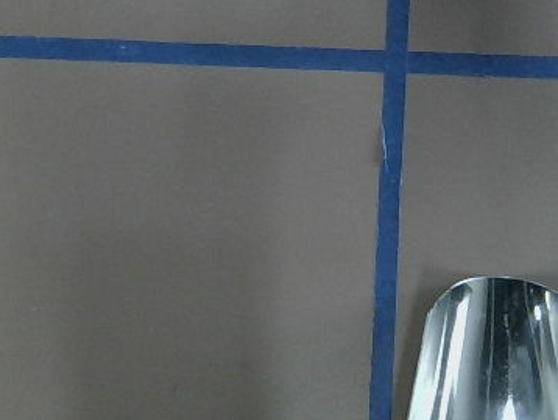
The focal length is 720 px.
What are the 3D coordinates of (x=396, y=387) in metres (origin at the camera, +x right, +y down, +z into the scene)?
(0.053, 0.081, 0.327)

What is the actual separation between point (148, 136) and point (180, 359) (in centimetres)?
10.3

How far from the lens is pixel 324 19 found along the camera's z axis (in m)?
0.327

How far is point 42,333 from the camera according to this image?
340 mm

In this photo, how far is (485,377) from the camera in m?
0.312

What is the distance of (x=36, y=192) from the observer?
33.9cm

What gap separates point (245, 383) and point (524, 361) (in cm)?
12.5

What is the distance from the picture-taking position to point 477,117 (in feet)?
1.058

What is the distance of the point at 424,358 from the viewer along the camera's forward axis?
1.053ft

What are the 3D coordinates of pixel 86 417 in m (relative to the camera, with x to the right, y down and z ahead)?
(-0.088, 0.095, 0.339)

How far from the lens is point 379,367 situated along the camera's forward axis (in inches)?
12.92

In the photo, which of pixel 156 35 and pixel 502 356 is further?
pixel 156 35

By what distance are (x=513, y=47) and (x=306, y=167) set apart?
109mm

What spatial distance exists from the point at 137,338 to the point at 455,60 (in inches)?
7.59

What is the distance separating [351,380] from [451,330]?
0.051 metres

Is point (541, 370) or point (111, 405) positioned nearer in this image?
point (541, 370)

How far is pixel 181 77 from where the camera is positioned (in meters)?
0.333

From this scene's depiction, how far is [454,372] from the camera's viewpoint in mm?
315

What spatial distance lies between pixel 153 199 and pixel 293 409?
0.115m

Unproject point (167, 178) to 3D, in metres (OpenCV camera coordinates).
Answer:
(-0.051, -0.014, 0.334)
